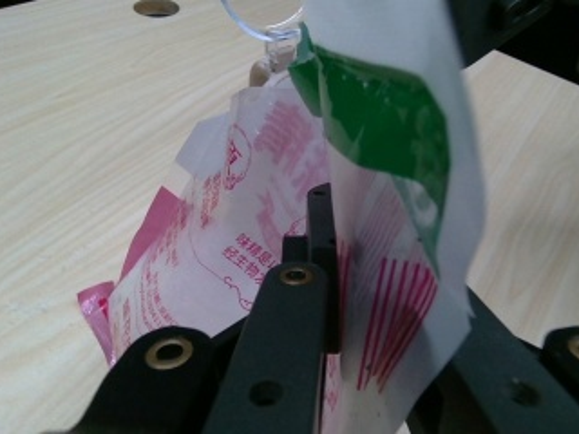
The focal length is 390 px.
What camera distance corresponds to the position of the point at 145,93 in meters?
0.34

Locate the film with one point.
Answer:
(357, 225)

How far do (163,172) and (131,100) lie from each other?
9.4cm

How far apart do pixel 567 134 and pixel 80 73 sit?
1.504 ft

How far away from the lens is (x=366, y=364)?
74 mm

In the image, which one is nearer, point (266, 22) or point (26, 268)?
point (26, 268)

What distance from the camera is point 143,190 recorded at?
0.27 m

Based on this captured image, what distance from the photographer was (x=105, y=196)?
0.879 ft

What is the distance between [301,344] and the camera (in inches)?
2.38

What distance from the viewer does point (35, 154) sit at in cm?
28.6

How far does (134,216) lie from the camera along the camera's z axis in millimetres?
259

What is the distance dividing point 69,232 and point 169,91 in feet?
0.52

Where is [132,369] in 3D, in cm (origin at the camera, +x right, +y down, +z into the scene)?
(-2.3, 2.2, 5.9)

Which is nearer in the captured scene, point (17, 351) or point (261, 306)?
point (261, 306)

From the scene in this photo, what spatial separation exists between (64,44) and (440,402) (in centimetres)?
44.3

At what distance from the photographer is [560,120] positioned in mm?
383

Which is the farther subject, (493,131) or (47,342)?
(493,131)

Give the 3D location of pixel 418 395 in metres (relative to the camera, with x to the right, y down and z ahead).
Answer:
(0.021, 0.029, 0.062)
